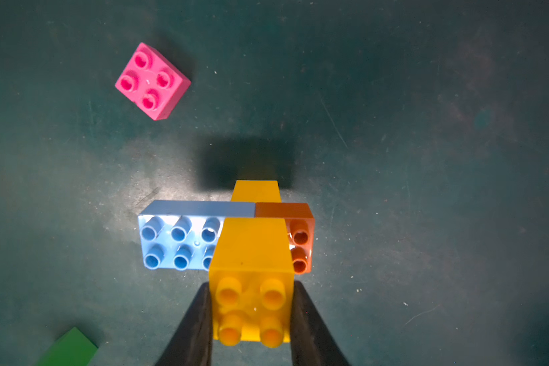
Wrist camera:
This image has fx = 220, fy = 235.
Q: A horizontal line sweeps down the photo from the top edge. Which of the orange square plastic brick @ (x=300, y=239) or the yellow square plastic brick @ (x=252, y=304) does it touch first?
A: the orange square plastic brick
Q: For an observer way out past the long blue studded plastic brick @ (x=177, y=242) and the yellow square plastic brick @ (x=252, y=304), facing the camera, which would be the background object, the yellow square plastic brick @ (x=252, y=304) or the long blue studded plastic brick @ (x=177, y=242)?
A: the yellow square plastic brick
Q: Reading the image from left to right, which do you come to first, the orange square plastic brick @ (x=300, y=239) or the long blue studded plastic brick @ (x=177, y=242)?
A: the long blue studded plastic brick
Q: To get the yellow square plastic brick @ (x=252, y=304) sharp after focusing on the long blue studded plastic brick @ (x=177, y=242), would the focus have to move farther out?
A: no
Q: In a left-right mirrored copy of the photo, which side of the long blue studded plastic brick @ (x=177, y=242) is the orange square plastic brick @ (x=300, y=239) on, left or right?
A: left
